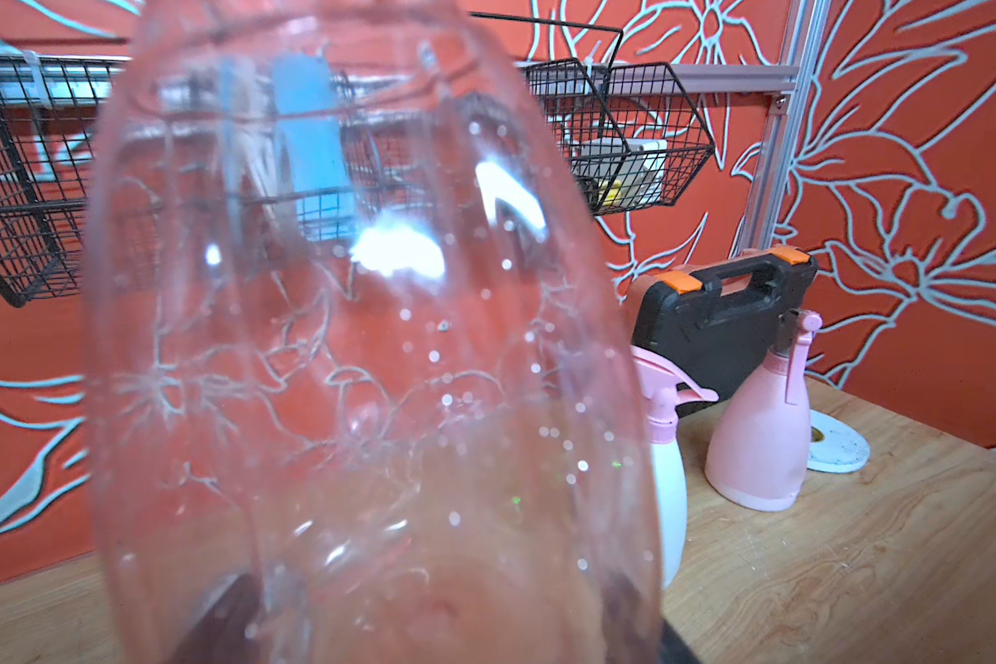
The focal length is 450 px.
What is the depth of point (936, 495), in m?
0.448
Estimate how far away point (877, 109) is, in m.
0.596
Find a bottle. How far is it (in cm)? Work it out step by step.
Location: (758, 451)
Opposite edges: (747, 506), (788, 312)
Size in the image = sqrt((788 - 747)^2 + (506 - 312)^2) = 198 px
Physical size: about 18.4 cm
Distance = focal length * physical size / size in the image = 450 * 18.4 / 198 = 41.8 cm
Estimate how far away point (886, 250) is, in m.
0.621
